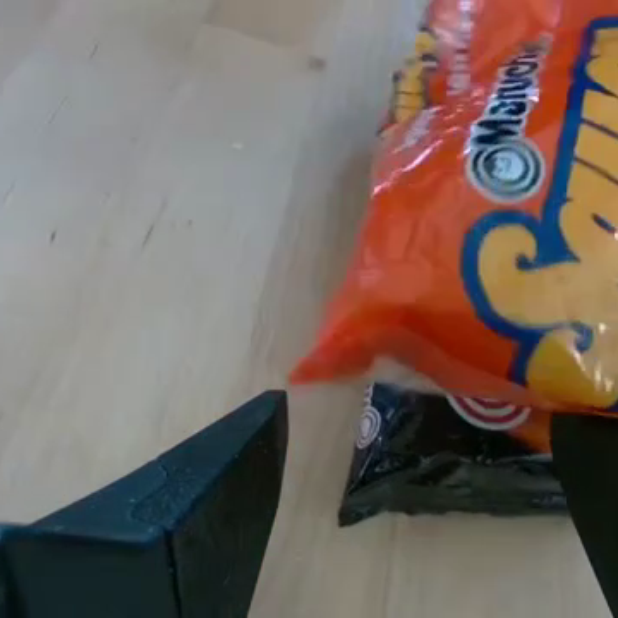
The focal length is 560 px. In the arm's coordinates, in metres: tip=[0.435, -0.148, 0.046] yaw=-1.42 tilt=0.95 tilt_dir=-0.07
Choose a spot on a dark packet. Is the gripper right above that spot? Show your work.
Dark packet: at (442, 462)
Spot straight below the gripper: (416, 411)
Error right in the picture ≈ 0.013 m
Error up in the picture ≈ -0.004 m
Picture right, in the arm's axes = (cos(yaw), sin(yaw)) = (cos(-1.42), sin(-1.42)) = (0.150, -0.989)
Picture up, in the arm's axes = (-sin(yaw), cos(yaw)) = (0.989, 0.150)
Move = error right * picture right + error up * picture up = 0.013 * (0.150, -0.989) + (-0.004) * (0.989, 0.150) = (-0.002, -0.013) m
New position = tip + move = (0.435, -0.148) + (-0.002, -0.013) = (0.433, -0.161) m
Distance to move = sqrt((-0.002)^2 + (-0.013)^2) = 0.013 m
Lined up (within 0.02 m)? 0.013 < 0.02, so yes
